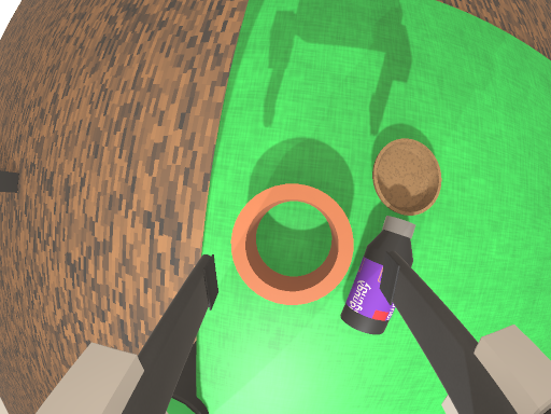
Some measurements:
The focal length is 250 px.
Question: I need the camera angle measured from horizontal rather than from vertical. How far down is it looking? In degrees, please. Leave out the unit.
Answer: 84

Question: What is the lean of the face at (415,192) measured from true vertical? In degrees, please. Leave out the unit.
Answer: 90

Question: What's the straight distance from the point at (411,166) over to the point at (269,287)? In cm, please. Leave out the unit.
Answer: 18.3

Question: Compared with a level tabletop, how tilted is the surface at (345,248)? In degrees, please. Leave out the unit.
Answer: 0

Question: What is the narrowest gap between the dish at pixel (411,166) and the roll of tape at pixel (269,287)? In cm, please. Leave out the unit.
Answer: 4.1

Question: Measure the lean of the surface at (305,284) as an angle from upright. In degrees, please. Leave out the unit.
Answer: 1

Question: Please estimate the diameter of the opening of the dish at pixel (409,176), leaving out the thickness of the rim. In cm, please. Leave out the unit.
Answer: 6.8

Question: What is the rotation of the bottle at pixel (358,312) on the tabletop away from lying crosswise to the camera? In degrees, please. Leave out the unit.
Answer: 72

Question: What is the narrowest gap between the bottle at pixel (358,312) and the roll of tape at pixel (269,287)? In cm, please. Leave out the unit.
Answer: 1.7

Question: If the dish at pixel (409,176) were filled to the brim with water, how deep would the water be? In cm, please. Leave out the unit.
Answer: 1.5

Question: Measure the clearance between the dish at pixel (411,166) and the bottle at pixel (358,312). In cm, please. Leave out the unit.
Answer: 0.6

